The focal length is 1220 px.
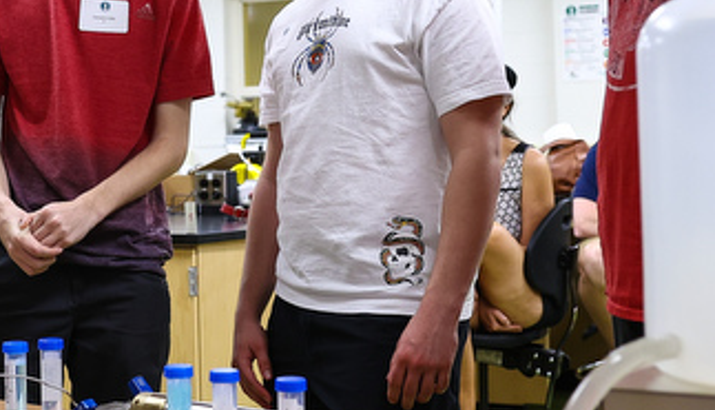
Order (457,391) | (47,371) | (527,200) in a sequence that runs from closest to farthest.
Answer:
(47,371) < (457,391) < (527,200)

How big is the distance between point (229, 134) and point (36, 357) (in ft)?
22.7

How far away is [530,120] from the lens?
26.7ft

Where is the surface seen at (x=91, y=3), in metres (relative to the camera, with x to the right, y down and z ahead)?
(-0.38, -0.29, 1.72)

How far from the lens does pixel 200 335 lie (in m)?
3.12

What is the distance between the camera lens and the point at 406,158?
1533 millimetres

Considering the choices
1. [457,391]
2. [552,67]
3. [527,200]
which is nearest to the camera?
[457,391]

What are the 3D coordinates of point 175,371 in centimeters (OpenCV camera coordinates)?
(-18, 16, 118)

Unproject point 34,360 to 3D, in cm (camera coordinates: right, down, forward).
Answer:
(-46, 22, 171)

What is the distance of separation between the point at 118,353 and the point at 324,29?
1.74ft

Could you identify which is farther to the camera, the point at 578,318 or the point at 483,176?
the point at 578,318

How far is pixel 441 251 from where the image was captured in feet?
4.87

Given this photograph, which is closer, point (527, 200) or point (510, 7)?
point (527, 200)

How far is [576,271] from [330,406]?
246 centimetres

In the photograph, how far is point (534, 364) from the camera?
12.4 feet

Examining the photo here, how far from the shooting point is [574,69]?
7884mm

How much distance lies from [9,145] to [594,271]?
0.87 meters

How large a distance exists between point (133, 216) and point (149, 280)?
0.10 meters

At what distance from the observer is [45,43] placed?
172cm

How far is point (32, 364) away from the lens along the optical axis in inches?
68.1

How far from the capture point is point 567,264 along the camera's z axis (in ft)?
12.5

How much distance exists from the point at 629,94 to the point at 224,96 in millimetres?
7699

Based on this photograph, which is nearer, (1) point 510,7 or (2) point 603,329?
(2) point 603,329
